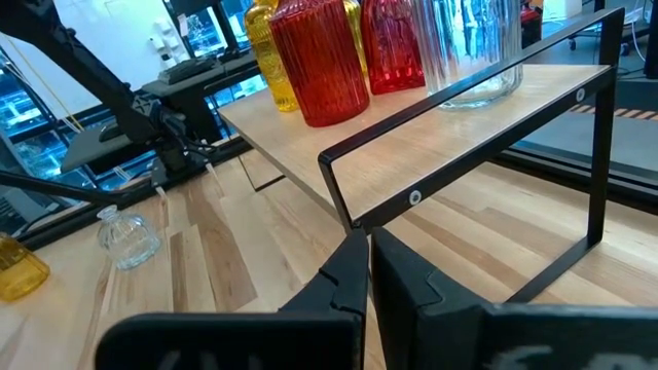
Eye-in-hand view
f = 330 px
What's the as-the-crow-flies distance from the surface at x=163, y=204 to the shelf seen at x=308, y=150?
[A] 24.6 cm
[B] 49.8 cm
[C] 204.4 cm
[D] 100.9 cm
B
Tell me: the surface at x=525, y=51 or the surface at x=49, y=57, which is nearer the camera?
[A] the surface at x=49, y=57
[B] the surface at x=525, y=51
B
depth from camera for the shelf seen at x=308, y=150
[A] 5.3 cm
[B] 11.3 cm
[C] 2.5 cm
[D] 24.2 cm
D
